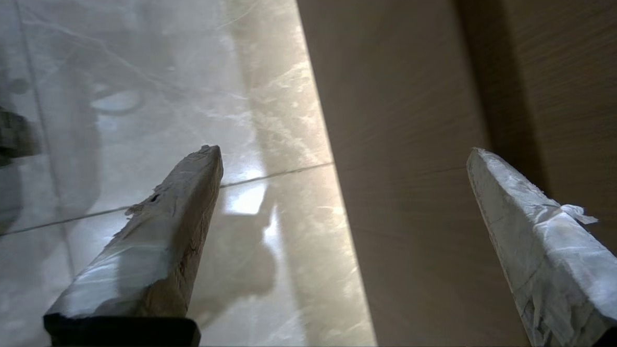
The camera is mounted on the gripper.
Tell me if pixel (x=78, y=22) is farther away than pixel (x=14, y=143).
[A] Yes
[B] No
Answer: [A] Yes
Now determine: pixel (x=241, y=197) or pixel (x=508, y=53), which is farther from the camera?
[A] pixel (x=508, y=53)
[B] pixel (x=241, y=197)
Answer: [B] pixel (x=241, y=197)
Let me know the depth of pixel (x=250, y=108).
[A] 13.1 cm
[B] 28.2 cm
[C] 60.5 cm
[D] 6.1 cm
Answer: [C] 60.5 cm
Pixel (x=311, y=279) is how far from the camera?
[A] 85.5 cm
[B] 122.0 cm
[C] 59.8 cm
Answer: [C] 59.8 cm
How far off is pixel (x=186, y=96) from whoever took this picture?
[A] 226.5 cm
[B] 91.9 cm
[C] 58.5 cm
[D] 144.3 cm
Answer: [C] 58.5 cm
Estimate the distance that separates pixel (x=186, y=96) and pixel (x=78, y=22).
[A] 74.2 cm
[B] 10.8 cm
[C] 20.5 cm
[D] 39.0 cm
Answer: [C] 20.5 cm
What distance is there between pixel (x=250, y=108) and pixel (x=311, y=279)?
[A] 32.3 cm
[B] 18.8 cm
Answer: [A] 32.3 cm
